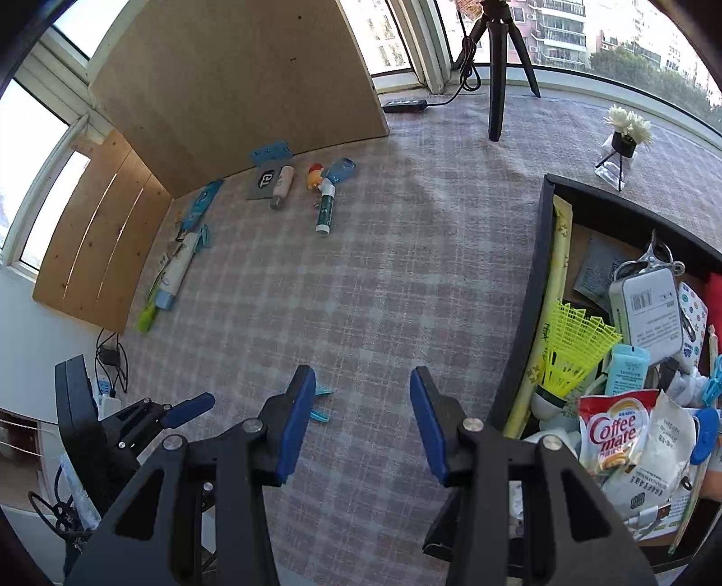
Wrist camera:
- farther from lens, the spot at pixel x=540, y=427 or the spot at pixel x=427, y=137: the spot at pixel x=427, y=137
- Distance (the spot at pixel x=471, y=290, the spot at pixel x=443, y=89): 13.5 inches
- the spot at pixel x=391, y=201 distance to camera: 11.5 inches
